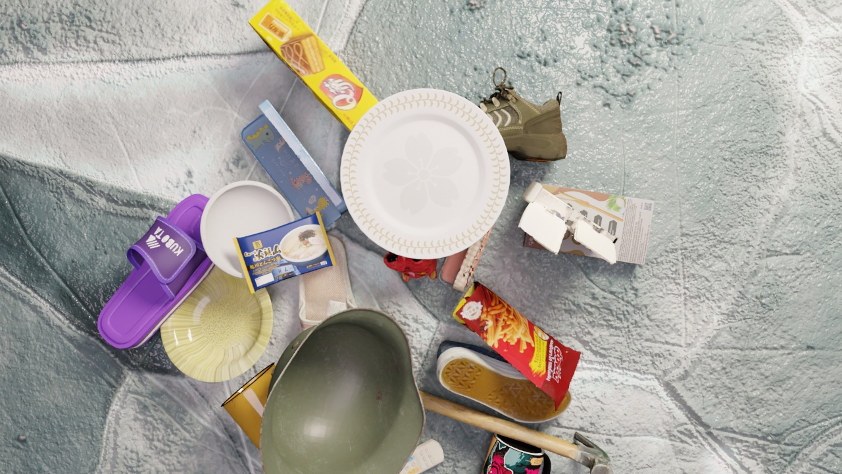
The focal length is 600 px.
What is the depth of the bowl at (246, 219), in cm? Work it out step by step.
Edge pixels: (272, 187), (209, 258)
Actual size ~ 14.7 cm
Apparent size = sqrt((272 - 209)**2 + (258 - 187)**2) = 95 px
Distance from the camera = focal length * actual size / apparent size = 600 * 14.7 / 95 = 92.8 cm
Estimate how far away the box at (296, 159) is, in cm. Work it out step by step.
Edge pixels: (254, 119), (332, 223)
Actual size ~ 20.1 cm
Apparent size = sqrt((332 - 254)**2 + (223 - 119)**2) = 130 px
Distance from the camera = focal length * actual size / apparent size = 600 * 20.1 / 130 = 92.8 cm
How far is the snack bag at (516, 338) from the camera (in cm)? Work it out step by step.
Edge pixels: (466, 292), (569, 384)
Actual size ~ 21.2 cm
Apparent size = sqrt((569 - 466)**2 + (384 - 292)**2) = 138 px
Distance from the camera = focal length * actual size / apparent size = 600 * 21.2 / 138 = 92.2 cm
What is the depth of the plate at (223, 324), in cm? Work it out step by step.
Edge pixels: (265, 288), (186, 375)
Actual size ~ 18.5 cm
Apparent size = sqrt((265 - 186)**2 + (375 - 288)**2) = 118 px
Distance from the camera = focal length * actual size / apparent size = 600 * 18.5 / 118 = 94.1 cm
